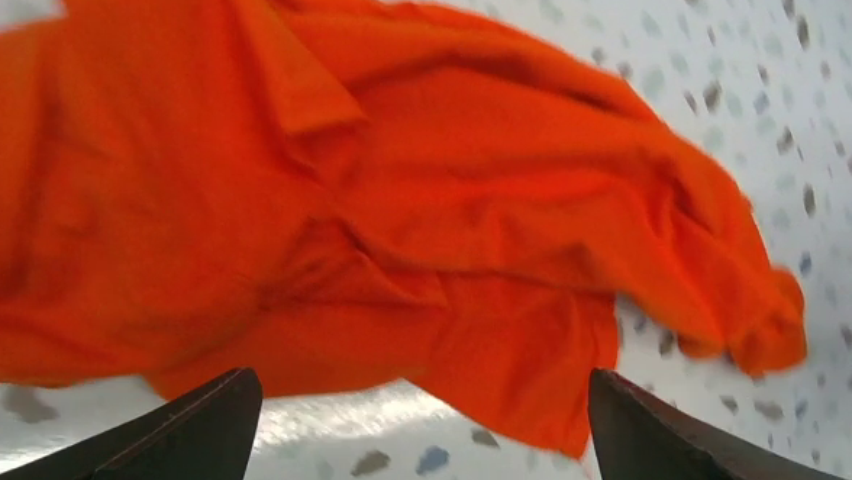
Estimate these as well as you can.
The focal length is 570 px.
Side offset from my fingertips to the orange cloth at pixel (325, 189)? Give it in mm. 44 mm left, approximately.
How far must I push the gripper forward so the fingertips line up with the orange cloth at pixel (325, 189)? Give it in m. Close to 0.105 m.
